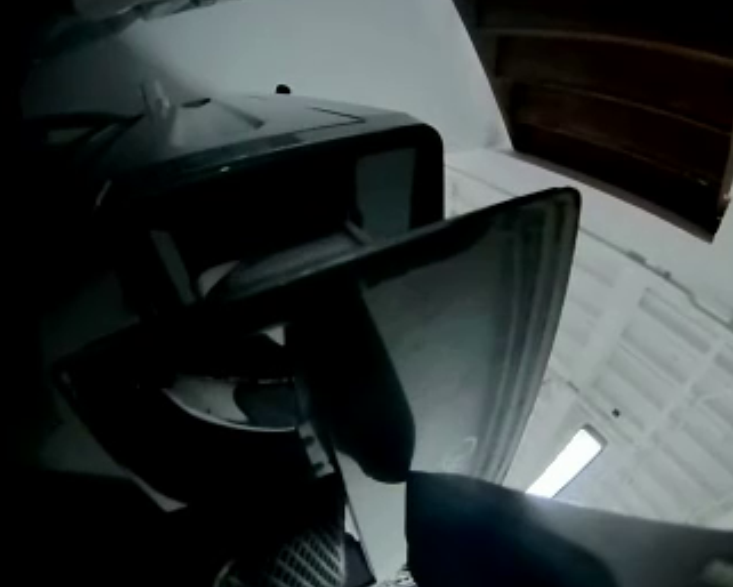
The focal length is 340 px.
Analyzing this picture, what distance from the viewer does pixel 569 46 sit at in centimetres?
116.0

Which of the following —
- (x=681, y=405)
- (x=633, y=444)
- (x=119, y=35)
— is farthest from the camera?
(x=633, y=444)

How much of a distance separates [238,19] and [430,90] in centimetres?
94.9

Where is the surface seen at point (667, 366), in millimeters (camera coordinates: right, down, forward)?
(1677, 390, 1513)

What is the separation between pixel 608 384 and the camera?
1932 millimetres

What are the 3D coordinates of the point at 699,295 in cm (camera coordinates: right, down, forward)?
(140.2, -0.9, 110.3)

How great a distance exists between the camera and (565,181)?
1.572 metres

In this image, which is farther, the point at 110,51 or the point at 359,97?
the point at 359,97

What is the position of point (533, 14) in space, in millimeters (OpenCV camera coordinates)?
(667, -1154, 1116)

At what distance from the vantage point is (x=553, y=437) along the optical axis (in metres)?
2.290

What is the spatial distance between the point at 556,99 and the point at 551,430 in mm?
2204

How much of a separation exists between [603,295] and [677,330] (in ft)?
1.542

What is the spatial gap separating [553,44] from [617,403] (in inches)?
83.18

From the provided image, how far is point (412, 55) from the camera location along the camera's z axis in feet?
4.715

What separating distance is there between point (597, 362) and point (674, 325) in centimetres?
53.6

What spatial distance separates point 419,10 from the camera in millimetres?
1301

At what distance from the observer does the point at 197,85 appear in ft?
3.838

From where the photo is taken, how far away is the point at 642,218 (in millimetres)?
1260

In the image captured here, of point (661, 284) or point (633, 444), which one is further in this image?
point (633, 444)

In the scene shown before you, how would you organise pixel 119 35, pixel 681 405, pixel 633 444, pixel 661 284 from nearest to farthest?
1. pixel 119 35
2. pixel 661 284
3. pixel 681 405
4. pixel 633 444

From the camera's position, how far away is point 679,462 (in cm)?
150.5

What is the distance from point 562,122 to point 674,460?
209.1 cm
